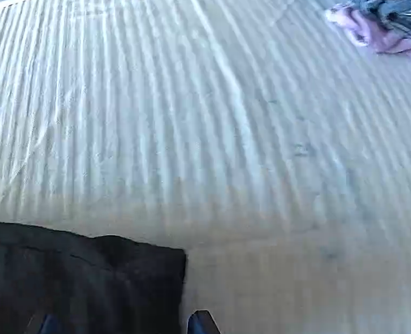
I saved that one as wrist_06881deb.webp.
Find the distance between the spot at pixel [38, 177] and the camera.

~15.7cm.

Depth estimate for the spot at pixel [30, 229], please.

~13.8cm.

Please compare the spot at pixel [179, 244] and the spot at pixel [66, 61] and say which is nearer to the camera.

The spot at pixel [179, 244].

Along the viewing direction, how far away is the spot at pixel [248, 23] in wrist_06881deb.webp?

~20.1cm.

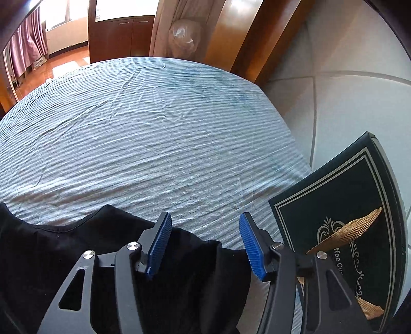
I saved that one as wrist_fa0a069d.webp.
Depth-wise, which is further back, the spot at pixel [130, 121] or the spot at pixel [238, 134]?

The spot at pixel [238, 134].

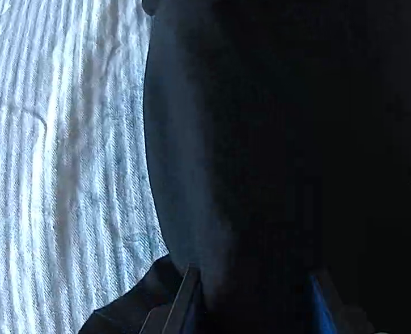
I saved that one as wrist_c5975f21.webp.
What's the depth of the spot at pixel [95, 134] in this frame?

~17.8cm.

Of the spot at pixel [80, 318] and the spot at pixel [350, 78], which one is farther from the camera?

The spot at pixel [350, 78].

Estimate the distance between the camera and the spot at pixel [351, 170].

~14.9cm.

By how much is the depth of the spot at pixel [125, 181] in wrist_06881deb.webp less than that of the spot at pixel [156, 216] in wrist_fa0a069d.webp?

3.5cm.

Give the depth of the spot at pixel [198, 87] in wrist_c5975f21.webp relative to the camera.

~13.7cm.

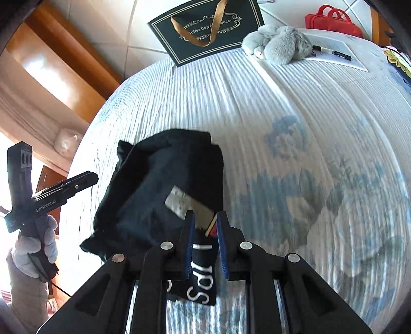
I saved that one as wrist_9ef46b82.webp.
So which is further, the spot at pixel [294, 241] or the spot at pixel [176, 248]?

The spot at pixel [294, 241].

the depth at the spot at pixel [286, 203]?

~15.5cm.

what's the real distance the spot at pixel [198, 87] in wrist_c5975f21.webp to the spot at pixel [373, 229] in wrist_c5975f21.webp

~9.9cm.

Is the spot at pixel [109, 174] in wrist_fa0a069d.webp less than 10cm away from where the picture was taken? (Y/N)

N.

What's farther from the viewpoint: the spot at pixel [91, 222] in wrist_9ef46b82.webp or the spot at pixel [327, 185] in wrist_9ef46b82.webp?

The spot at pixel [91, 222] in wrist_9ef46b82.webp.

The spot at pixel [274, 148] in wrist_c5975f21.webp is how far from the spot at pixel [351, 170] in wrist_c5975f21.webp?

~4.4cm.

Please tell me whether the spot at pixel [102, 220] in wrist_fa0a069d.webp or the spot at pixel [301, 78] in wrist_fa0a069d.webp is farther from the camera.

The spot at pixel [301, 78] in wrist_fa0a069d.webp.

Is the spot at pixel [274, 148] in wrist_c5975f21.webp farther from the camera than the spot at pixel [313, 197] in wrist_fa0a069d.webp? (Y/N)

N.

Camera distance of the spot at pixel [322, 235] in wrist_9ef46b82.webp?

~12.4cm.

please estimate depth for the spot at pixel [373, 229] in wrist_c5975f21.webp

~14.3cm.

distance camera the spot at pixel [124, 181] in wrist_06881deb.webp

~15.1cm.

